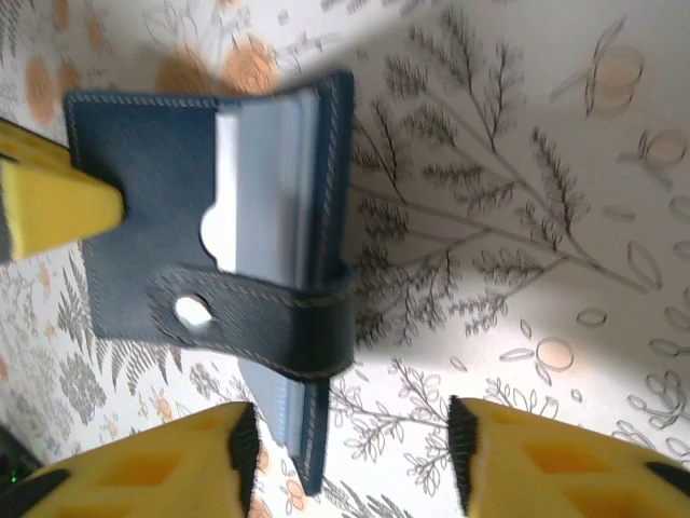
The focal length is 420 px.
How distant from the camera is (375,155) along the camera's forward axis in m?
0.132

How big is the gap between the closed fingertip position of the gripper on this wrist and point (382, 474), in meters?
0.075

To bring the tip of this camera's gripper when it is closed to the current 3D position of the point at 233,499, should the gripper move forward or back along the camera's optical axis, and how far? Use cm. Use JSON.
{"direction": "back", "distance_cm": 1.8}

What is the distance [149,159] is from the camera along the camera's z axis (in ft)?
0.529

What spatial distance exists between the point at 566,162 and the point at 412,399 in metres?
0.086

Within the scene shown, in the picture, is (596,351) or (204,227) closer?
(596,351)

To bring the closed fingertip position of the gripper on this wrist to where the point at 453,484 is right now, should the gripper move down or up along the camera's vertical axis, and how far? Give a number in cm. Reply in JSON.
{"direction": "down", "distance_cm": 3.8}

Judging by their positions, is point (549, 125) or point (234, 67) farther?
point (234, 67)

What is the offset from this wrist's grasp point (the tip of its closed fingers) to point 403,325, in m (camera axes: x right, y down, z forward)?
(0.017, -0.014, 0.043)

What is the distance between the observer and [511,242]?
0.369 ft

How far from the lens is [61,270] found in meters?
0.288

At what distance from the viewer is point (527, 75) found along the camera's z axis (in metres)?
0.103

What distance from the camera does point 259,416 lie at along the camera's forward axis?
0.184m

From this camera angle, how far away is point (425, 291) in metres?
0.130

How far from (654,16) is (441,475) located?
0.137m

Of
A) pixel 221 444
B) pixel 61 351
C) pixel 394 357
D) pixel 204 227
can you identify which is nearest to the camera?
pixel 221 444

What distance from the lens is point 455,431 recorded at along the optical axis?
90 millimetres

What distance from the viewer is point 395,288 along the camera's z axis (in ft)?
0.446

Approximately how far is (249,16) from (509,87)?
99 millimetres

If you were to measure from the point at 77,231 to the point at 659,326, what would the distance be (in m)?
0.187

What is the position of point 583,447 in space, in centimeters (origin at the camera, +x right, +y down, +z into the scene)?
(3.9, 3.1, 6.8)

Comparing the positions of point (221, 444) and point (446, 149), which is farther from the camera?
point (446, 149)

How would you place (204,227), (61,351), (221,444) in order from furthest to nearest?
(61,351), (204,227), (221,444)

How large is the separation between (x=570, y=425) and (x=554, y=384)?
42 millimetres

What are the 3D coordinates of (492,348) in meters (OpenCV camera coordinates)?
(0.041, 0.026, 0.121)

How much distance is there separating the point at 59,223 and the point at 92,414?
0.690ft

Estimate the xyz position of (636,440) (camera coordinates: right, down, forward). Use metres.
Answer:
(0.072, 0.045, 0.103)
